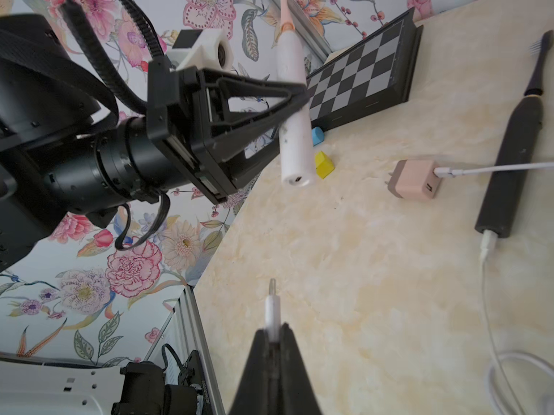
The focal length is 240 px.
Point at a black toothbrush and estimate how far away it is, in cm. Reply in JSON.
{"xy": [506, 184], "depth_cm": 21.9}
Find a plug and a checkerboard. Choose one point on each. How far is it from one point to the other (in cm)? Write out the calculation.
Plug: pixel (414, 182), depth: about 27.9 cm
Checkerboard: pixel (352, 82), depth: about 44.4 cm
Offset across the image: about 18.9 cm
Depth offset = 44.4 - 27.9 = 16.5 cm
Total distance = sqrt(offset across the image^2 + depth offset^2) = sqrt(18.9^2 + 16.5^2) = 25.1 cm
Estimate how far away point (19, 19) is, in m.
0.131
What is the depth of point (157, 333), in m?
0.710
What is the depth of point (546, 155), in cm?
22.3
